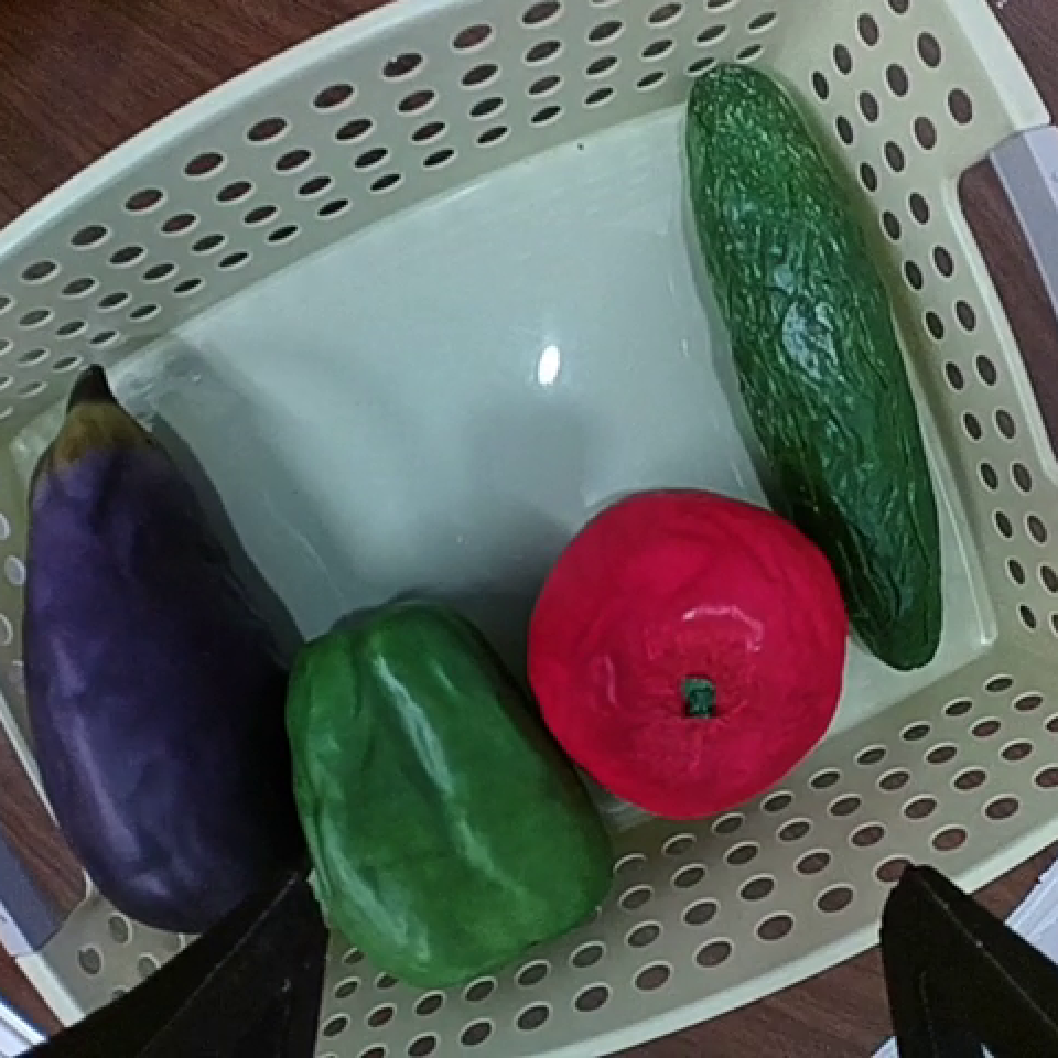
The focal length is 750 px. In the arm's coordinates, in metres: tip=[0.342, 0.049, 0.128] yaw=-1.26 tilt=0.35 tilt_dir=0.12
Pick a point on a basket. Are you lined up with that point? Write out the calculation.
Basket: pixel (426, 133)
Going straight down, the gripper lands at: (583, 772)
Error right in the image ≈ -0.033 m
Error up in the image ≈ 0.141 m
Image right, in the arm's axes = (cos(yaw), sin(yaw)) = (cos(-1.26), sin(-1.26)) = (0.306, -0.952)
Image up, in the arm's axes = (-sin(yaw), cos(yaw)) = (0.952, 0.306)
Move = error right × image right + error up × image up = -0.033 × (0.306, -0.952) + 0.141 × (0.952, 0.306) = (0.124, 0.075) m
Goal = tip + move = (0.342, 0.049) + (0.124, 0.075) = (0.466, 0.124) m
Distance to move = √(0.124² + 0.075²) = 0.145 m
Lined up (within 0.02 m)? 0.145 ≥ 0.02, so no
